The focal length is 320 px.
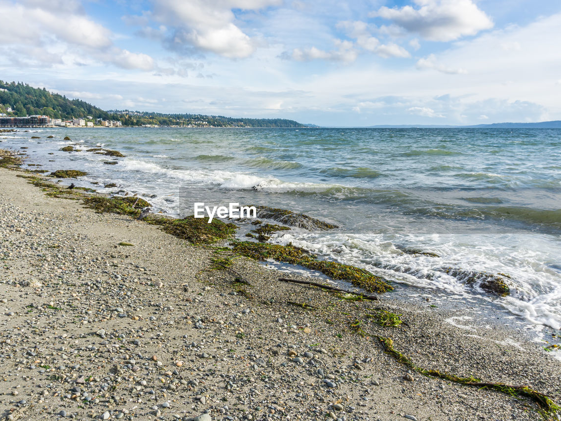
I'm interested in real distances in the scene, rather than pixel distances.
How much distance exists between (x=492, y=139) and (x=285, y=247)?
67.5 meters

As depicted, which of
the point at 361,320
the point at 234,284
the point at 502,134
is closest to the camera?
the point at 361,320

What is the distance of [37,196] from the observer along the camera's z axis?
13755 mm

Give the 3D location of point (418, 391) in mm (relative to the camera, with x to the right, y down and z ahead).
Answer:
(1785, 2352, 4239)

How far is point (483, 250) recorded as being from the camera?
31.1ft

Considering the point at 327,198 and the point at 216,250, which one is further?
the point at 327,198

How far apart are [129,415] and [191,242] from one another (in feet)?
21.5

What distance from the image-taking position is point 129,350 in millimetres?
4483

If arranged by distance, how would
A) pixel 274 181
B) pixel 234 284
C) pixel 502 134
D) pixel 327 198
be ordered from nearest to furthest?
pixel 234 284
pixel 327 198
pixel 274 181
pixel 502 134

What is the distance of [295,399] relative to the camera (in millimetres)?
3904

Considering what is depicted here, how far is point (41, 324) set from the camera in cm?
486

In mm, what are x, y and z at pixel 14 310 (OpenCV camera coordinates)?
(-4303, 1611, 5136)

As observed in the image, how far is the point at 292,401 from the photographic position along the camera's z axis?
3.88m

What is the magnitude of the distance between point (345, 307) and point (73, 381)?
455 cm

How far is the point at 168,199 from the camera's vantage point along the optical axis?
1553cm

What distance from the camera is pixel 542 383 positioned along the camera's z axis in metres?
4.49

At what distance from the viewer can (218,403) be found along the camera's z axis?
3.73 meters

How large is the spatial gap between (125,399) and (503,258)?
30.7 feet

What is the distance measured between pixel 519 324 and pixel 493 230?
654 cm

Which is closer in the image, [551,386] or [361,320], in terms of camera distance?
[551,386]

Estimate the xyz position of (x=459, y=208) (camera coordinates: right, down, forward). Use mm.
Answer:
(7860, -89, 14374)

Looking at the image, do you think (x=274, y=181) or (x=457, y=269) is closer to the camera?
(x=457, y=269)

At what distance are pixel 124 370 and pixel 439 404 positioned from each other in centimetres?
397
